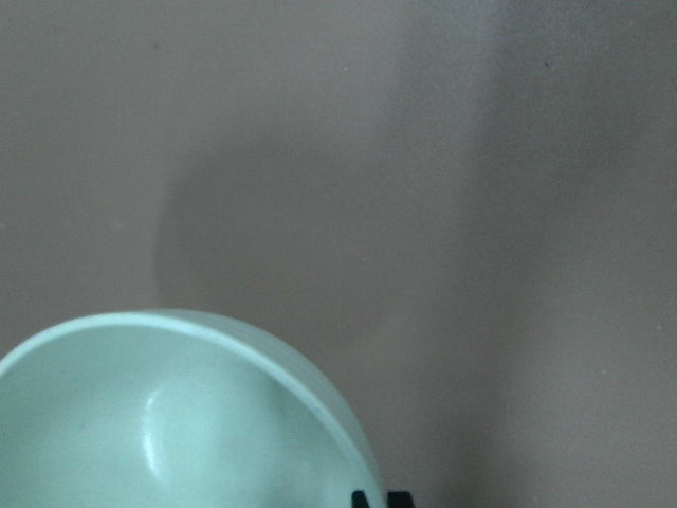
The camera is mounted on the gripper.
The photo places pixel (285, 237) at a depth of 9.4 inches.
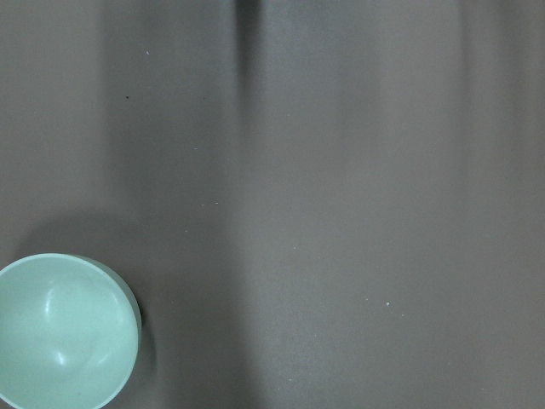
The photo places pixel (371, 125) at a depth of 13.9 inches.
